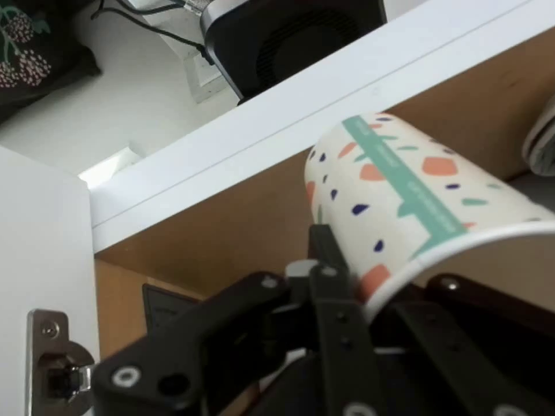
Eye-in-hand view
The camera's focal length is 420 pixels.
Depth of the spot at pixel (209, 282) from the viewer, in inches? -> Approximately 13 in.
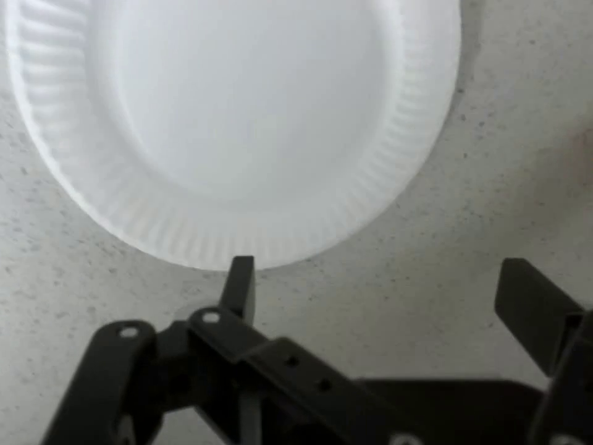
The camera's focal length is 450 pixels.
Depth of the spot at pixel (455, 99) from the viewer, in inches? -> Approximately 11 in.
